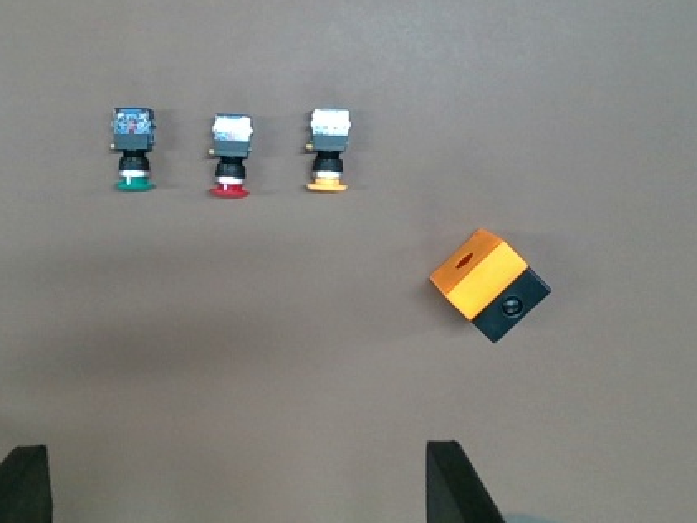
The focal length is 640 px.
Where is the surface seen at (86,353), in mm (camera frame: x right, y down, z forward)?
(-271, 96, 645)

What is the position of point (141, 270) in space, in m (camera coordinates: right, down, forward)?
(-0.209, 0.009, 0.632)

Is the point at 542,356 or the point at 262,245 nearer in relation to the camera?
the point at 262,245

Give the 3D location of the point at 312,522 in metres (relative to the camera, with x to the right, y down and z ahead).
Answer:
(-0.041, 0.280, 0.706)

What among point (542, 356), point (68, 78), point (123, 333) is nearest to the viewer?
point (68, 78)

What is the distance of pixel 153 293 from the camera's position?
0.638 m

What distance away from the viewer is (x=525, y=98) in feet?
2.055

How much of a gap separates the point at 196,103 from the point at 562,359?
451 mm

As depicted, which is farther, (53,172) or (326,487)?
(326,487)

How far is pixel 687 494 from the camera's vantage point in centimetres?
73.1

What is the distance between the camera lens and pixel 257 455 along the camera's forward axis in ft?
2.246

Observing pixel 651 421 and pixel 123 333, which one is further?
pixel 651 421

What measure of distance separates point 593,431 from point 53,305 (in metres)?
0.575

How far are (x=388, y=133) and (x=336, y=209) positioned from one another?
8.9 cm

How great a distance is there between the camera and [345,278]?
0.651 meters

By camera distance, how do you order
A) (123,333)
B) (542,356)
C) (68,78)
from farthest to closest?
(542,356), (123,333), (68,78)

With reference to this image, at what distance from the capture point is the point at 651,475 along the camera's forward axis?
28.47 inches

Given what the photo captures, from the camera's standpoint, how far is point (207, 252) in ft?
2.079

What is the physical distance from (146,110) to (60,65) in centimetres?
10.3

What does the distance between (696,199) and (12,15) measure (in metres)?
0.690

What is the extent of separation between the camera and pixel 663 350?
2.275 feet

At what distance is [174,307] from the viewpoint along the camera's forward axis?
2.108 ft

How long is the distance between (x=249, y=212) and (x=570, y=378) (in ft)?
1.217
